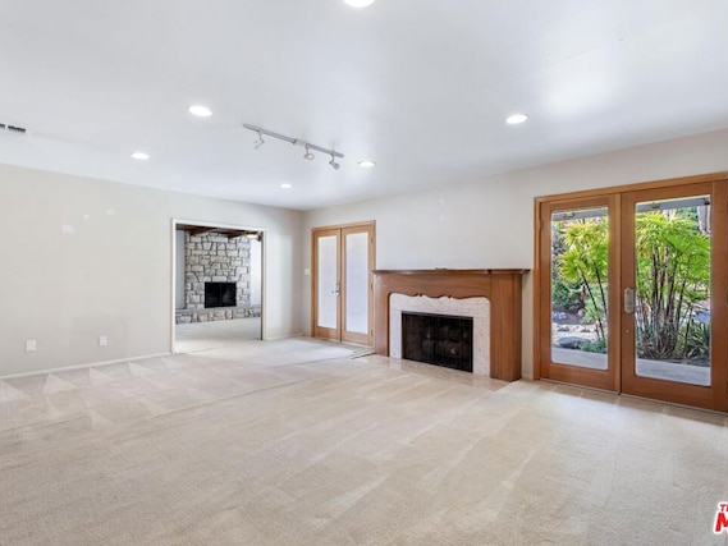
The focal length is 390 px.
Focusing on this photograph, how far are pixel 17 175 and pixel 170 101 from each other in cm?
316

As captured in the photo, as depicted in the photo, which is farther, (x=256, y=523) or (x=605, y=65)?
(x=605, y=65)

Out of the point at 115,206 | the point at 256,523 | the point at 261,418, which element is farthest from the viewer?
the point at 115,206

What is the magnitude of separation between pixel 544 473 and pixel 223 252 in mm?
10588

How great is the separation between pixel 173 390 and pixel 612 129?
193 inches

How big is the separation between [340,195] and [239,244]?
21.6 ft

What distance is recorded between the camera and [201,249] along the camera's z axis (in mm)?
11060

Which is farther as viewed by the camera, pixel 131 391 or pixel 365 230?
pixel 365 230

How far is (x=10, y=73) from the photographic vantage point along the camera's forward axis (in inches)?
97.4

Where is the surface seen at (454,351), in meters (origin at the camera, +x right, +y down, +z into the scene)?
(1.20, 1.03, 5.16)

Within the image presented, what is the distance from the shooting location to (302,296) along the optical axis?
7795 millimetres

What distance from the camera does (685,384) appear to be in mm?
3625

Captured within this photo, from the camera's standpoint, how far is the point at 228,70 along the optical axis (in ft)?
8.05

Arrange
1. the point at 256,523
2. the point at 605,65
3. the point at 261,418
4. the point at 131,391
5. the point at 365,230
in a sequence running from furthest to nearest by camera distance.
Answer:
the point at 365,230 → the point at 131,391 → the point at 261,418 → the point at 605,65 → the point at 256,523

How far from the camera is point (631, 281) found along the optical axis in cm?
390

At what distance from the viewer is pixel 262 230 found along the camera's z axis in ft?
23.6

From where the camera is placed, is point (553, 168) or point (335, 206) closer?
point (553, 168)

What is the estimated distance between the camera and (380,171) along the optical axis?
190 inches

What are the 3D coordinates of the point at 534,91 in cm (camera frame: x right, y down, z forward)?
(117, -126, 270)

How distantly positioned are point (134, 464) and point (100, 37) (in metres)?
2.53

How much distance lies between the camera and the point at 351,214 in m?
6.86

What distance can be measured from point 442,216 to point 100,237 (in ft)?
15.2

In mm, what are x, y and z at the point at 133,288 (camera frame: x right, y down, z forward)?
(-3252, 216, 5530)
